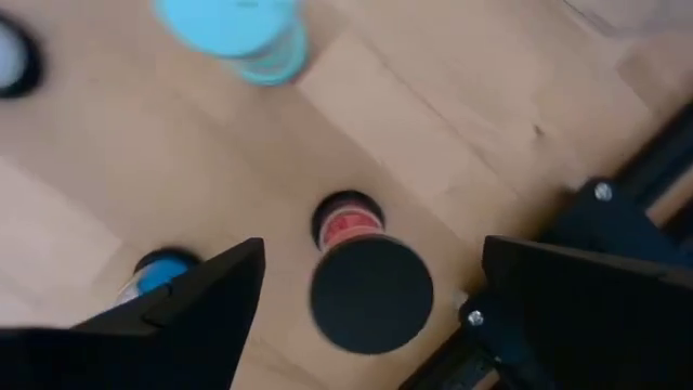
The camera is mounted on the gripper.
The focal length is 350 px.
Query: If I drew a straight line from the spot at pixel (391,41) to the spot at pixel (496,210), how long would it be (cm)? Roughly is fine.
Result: 12 cm
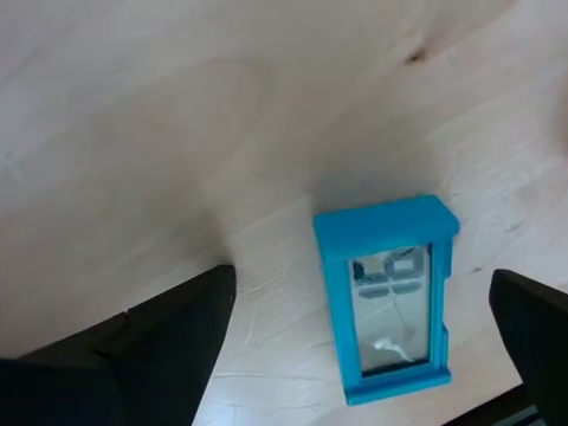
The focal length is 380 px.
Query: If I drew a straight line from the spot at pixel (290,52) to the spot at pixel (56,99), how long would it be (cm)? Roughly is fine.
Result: 5 cm
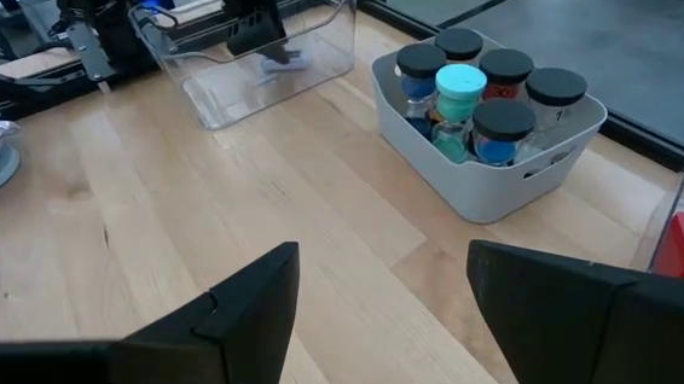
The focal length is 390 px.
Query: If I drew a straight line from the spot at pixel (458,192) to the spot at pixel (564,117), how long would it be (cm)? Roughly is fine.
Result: 11 cm
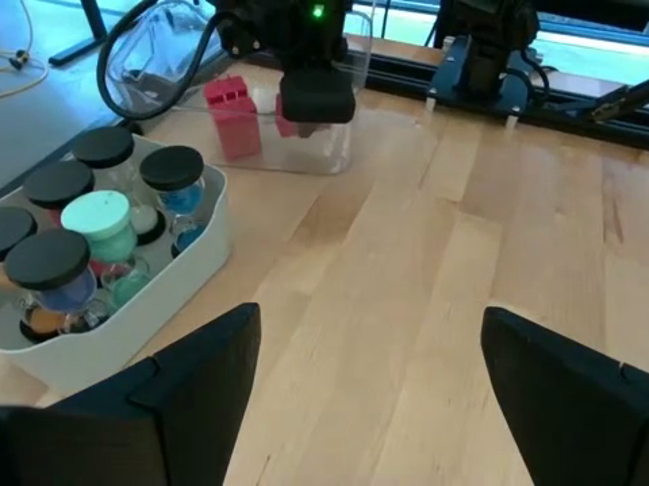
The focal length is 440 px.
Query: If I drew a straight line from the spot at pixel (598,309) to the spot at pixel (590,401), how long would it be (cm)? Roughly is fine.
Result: 36 cm
